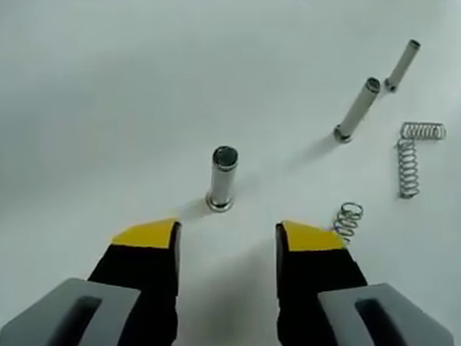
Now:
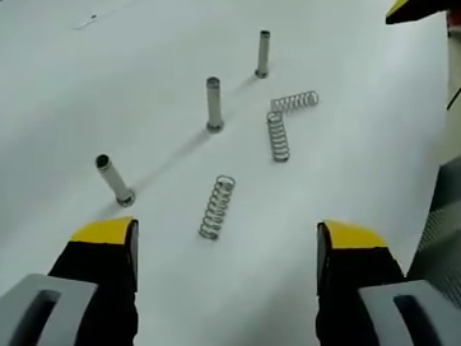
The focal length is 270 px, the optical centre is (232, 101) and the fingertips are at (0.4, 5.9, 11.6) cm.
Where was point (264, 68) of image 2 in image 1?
[396, 81]
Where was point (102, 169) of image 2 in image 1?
[225, 168]
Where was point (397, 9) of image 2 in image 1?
out of view
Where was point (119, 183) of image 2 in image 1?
[226, 184]
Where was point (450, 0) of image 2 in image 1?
out of view
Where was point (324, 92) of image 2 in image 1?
[450, 127]
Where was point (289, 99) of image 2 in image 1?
[421, 127]
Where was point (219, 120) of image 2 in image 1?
[352, 130]
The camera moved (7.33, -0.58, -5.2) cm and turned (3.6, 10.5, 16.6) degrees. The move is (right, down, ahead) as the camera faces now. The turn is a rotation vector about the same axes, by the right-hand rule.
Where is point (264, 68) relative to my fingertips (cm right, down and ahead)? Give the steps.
Same point in image 1: (396, 81)
Lens distortion: too large to triangulate
Depth ≈ 31.4 cm
Right of the camera = (x - centre x) * depth / focal length = (264 - 232) * 31.4 / 270 = 3.7 cm
Down from the camera = (y - centre y) * depth / focal length = (68 - 101) * 31.4 / 270 = -3.8 cm
Offset = (right, down, depth) - fingertips = (3.7, -3.8, 31.4) - (0.4, 5.9, 11.6) = (3.3, -9.7, 19.8) cm
Would closing now pinch that exact spot? no
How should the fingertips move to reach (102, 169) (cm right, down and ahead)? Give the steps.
Same point in image 1: (225, 168)
Lens distortion: too large to triangulate
Depth ≈ 16.4 cm
Right of the camera ≈ -8.8 cm
Down from the camera ≈ 4.7 cm
Offset = (right, down, depth) - fingertips = (-8.8, 4.7, 16.4) - (0.4, 5.9, 11.6) = (-9.2, -1.2, 4.8) cm
Would closing now pinch that exact spot? no
